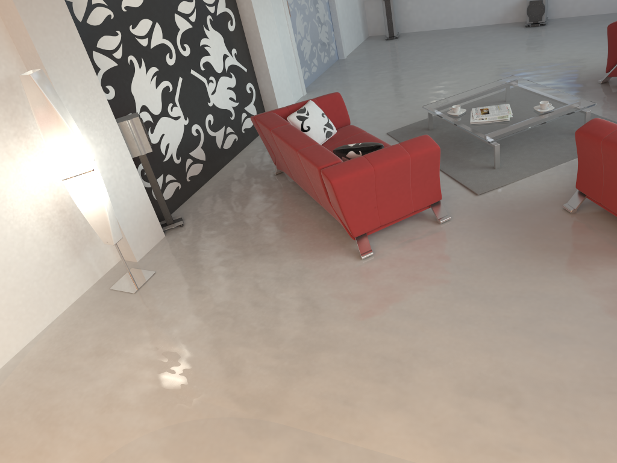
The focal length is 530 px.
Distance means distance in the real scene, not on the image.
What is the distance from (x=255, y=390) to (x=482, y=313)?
1.48m

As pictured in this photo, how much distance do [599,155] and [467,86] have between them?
3.16 m

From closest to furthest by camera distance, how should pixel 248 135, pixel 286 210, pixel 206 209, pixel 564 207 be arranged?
pixel 564 207 → pixel 286 210 → pixel 206 209 → pixel 248 135

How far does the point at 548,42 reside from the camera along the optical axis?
23.6 feet

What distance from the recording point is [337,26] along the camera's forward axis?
326 inches

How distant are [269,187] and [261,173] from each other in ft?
1.24

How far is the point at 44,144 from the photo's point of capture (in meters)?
4.03

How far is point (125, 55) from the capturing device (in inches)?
183

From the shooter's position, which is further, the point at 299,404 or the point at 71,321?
the point at 71,321

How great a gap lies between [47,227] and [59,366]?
1.07 m

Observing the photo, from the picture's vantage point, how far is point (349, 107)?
6.74m

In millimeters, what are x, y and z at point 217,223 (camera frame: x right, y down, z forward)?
(-844, -76, 4975)

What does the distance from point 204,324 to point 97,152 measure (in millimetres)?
1637

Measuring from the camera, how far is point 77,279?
4395 millimetres

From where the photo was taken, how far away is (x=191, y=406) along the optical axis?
3.20 meters

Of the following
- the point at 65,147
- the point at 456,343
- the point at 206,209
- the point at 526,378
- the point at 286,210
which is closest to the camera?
the point at 526,378

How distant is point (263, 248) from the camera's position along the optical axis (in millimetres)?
4459

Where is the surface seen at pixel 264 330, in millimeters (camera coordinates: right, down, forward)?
(-296, 667, 3620)

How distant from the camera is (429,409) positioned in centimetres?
284

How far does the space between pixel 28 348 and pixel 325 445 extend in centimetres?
252

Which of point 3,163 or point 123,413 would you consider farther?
point 3,163

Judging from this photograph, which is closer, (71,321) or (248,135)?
(71,321)

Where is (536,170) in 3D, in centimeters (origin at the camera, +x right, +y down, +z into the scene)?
(195, -52, 457)
